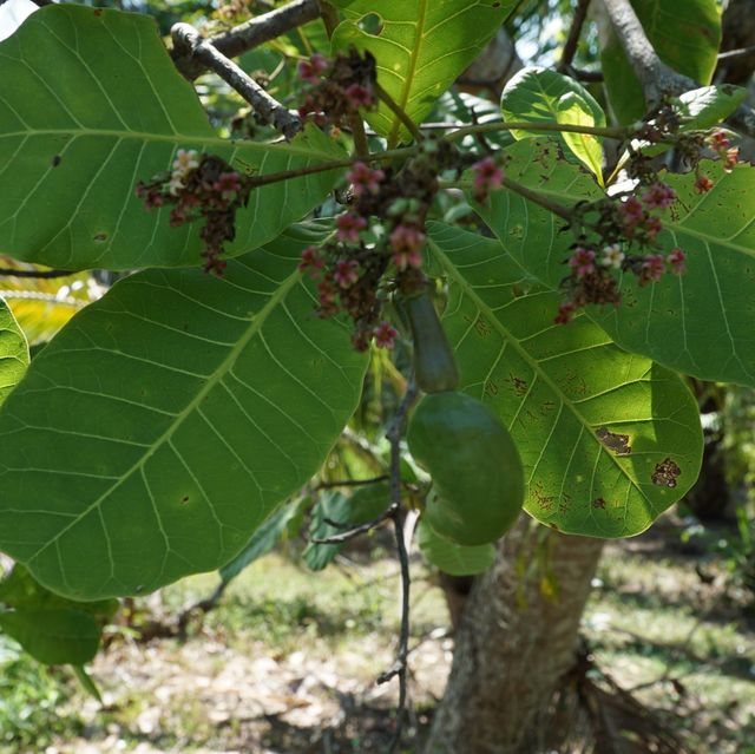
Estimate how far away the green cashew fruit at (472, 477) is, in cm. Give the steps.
Edge pixels: (449, 392), (487, 543)
Real size ≈ 3.9 cm
Size in pixels = √((487 − 449)² + (543 − 392)²) = 156 px
Focal length ≈ 1210 px
Distance from the camera = focal length × real size ÷ size in pixels = 1210 × 3.9 ÷ 156 = 30.2 cm
